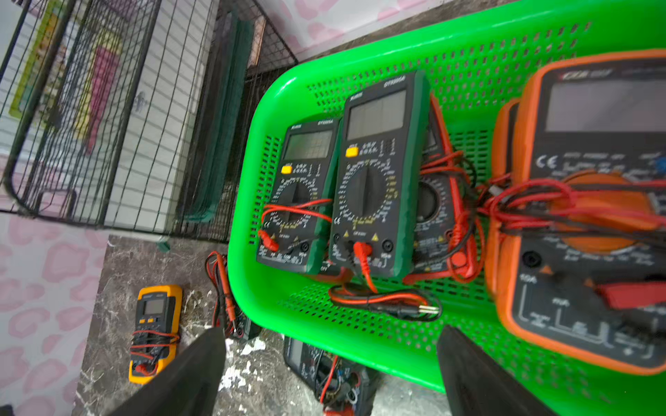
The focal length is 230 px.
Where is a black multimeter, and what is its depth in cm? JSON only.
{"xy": [385, 123], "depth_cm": 21.1}
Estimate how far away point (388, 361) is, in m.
0.17
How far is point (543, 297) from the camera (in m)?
0.14
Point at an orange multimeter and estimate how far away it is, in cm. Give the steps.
Position in the image: (590, 122)
Edge pixels: (579, 58), (579, 358)
Span in pixels = 358 − 58 = 300 px
Actual span ≈ 17.3 cm
Distance from the camera = focal length × actual span / span in pixels = 230 × 17.3 / 300 = 13.3 cm
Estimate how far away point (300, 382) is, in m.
0.30
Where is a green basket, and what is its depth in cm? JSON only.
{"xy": [479, 54], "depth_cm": 20.1}
